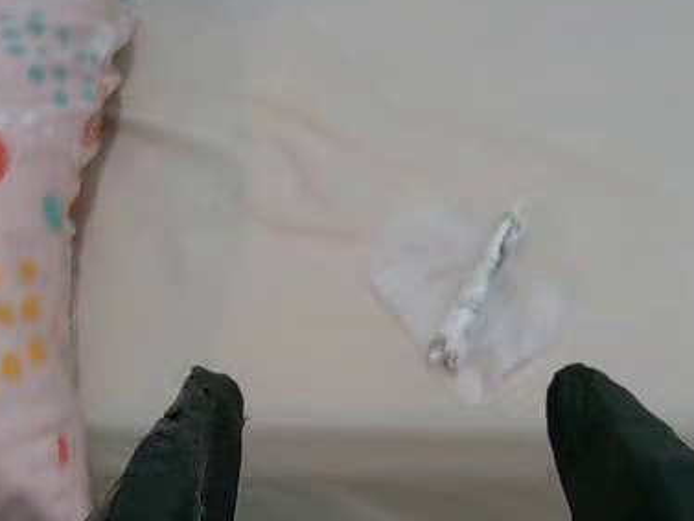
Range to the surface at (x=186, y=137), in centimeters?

65.4

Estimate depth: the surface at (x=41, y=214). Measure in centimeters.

46.9

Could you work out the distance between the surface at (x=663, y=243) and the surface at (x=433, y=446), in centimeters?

21.8

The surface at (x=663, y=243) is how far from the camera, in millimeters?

529

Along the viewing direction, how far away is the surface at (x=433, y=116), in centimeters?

64.5

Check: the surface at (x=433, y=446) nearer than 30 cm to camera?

No

